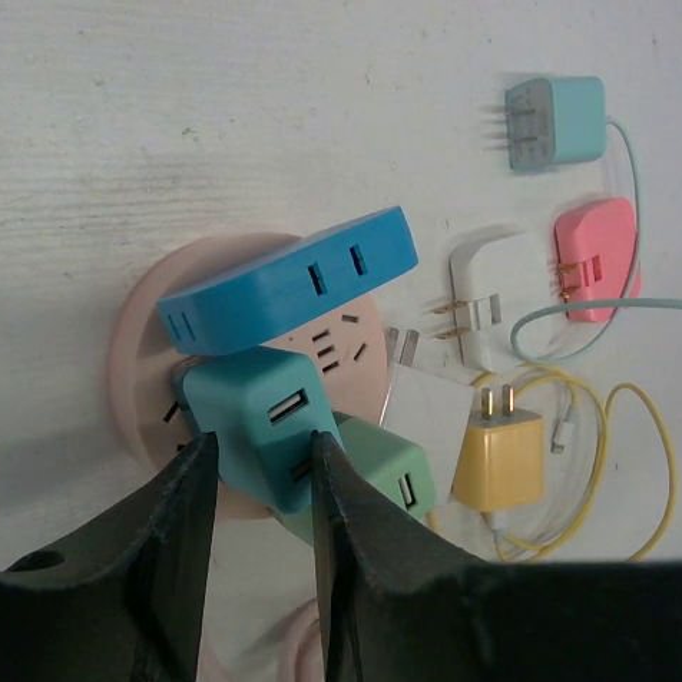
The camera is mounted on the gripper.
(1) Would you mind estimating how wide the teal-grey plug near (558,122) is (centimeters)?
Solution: 4.9 cm
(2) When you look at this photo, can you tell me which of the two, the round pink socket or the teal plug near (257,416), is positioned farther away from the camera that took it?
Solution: the round pink socket
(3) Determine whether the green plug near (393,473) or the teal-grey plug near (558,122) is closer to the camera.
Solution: the green plug
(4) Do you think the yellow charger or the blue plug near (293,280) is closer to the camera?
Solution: the blue plug
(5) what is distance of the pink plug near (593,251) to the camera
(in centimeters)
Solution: 30.4 cm
